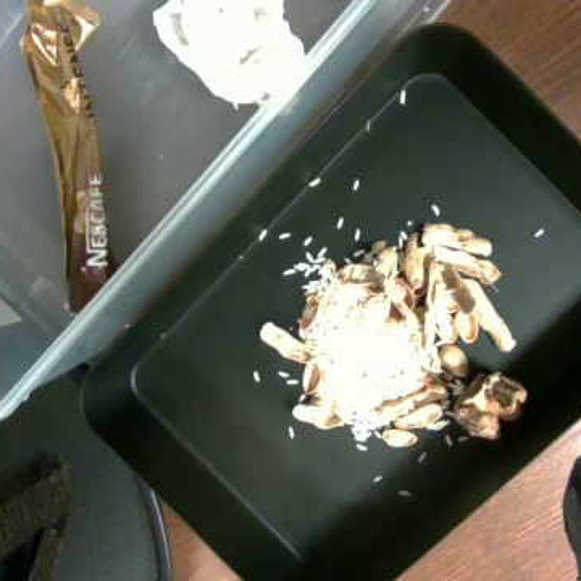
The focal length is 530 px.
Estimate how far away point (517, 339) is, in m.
0.286
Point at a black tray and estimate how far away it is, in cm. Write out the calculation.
Location: (467, 150)
Edges: (196, 530), (580, 145)
Size in pixels = sqrt((580 - 196)**2 + (530 - 145)**2) = 544 px
Physical size ~ 27.8 cm
Distance = focal length * physical size / size in pixels = 530 * 27.8 / 544 = 27.1 cm
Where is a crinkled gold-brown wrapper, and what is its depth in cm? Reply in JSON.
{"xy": [79, 175], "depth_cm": 27.4}
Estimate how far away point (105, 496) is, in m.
0.316
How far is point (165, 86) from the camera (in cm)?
29.2
